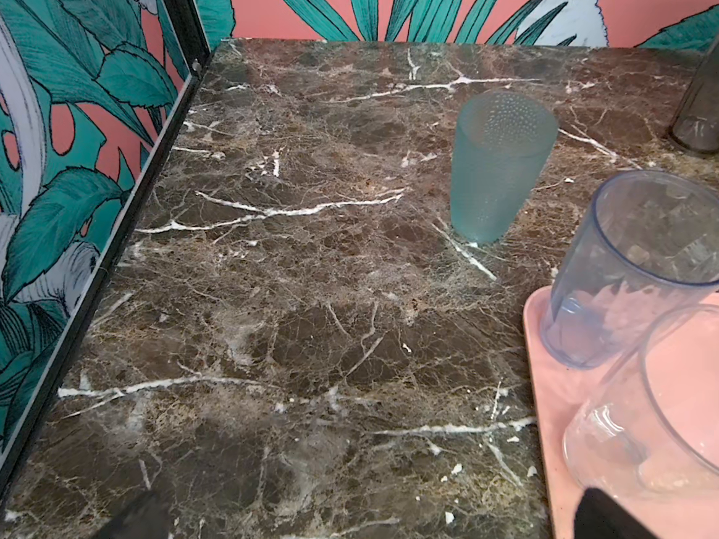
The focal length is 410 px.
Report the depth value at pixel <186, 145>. 505 mm.
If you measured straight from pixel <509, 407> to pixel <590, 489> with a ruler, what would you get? 255 mm.
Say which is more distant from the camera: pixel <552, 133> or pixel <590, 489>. Pixel <552, 133>.
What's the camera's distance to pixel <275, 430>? 325 mm.
